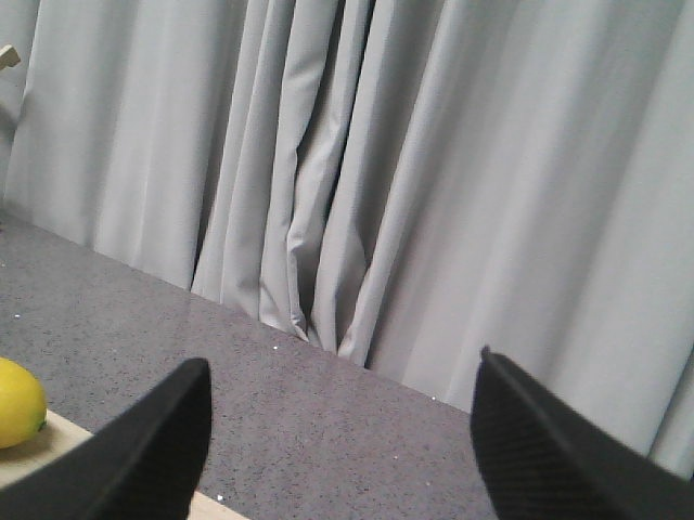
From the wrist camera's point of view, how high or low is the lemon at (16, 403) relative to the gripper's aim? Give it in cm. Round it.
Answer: down: 17 cm
